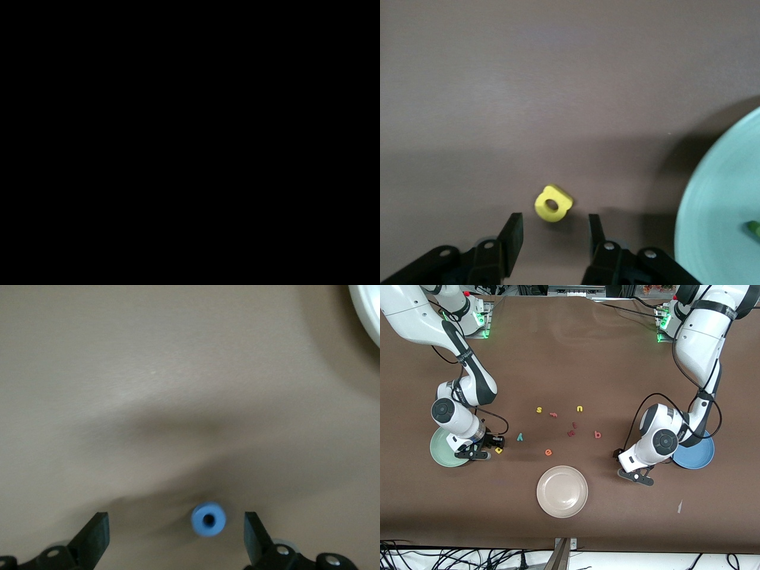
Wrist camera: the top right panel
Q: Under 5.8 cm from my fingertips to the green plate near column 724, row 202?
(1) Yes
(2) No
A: (2) No
